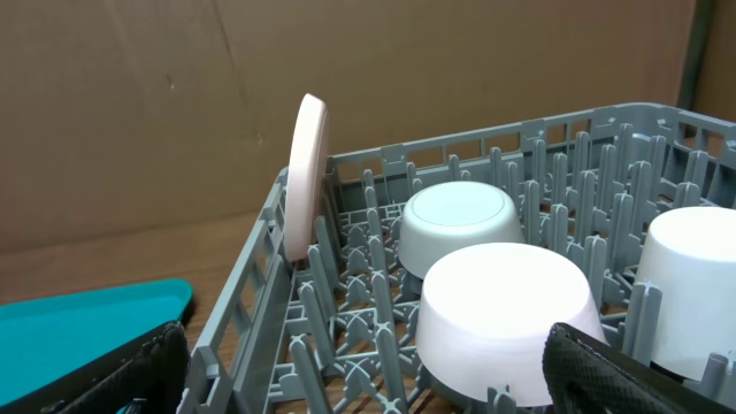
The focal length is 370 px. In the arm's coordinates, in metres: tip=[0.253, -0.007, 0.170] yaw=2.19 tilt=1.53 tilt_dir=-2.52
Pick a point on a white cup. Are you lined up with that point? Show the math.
White cup: pixel (461, 212)
Spot straight below the gripper: below the image
Offset right in the image ≈ 0.067 m
Offset up in the image ≈ 0.211 m
Image right, in the arm's axes = (cos(yaw), sin(yaw)) = (cos(2.19), sin(2.19)) = (-0.580, 0.814)
Image up, in the arm's axes = (-sin(yaw), cos(yaw)) = (-0.814, -0.580)
Move = offset right × image right + offset up × image up = 0.067 × (-0.580, 0.814) + 0.211 × (-0.814, -0.580) = (-0.211, -0.068) m
Target = tip + move = (0.253, -0.007) + (-0.211, -0.068) = (0.042, -0.075) m
Distance to move = √((-0.211)² + (-0.068)²) = 0.222 m
Lined up (within 0.02 m)? 0.222 ≥ 0.02, so no
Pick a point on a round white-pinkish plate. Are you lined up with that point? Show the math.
Round white-pinkish plate: pixel (307, 160)
Spot straight below the gripper: below the image
Offset right in the image ≈ -0.059 m
Offset up in the image ≈ 0.247 m
Image right, in the arm's axes = (cos(yaw), sin(yaw)) = (cos(2.19), sin(2.19)) = (-0.580, 0.814)
Image up, in the arm's axes = (-sin(yaw), cos(yaw)) = (-0.814, -0.580)
Move = offset right × image right + offset up × image up = -0.059 × (-0.580, 0.814) + 0.247 × (-0.814, -0.580) = (-0.167, -0.191) m
Target = tip + move = (0.253, -0.007) + (-0.167, -0.191) = (0.086, -0.198) m
Distance to move = √((-0.167)² + (-0.191)²) = 0.254 m
Lined up (within 0.02 m)? 0.254 ≥ 0.02, so no
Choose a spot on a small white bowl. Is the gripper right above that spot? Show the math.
Small white bowl: pixel (504, 288)
Spot straight below the gripper: below the image
Offset right in the image ≈ 0.069 m
Offset up in the image ≈ 0.109 m
Image right, in the arm's axes = (cos(yaw), sin(yaw)) = (cos(2.19), sin(2.19)) = (-0.580, 0.814)
Image up, in the arm's axes = (-sin(yaw), cos(yaw)) = (-0.814, -0.580)
Move = offset right × image right + offset up × image up = 0.069 × (-0.580, 0.814) + 0.109 × (-0.814, -0.580) = (-0.129, -0.007) m
Target = tip + move = (0.253, -0.007) + (-0.129, -0.007) = (0.124, -0.014) m
Distance to move = √((-0.129)² + (-0.007)²) = 0.129 m
Lined up (within 0.02 m)? 0.129 ≥ 0.02, so no
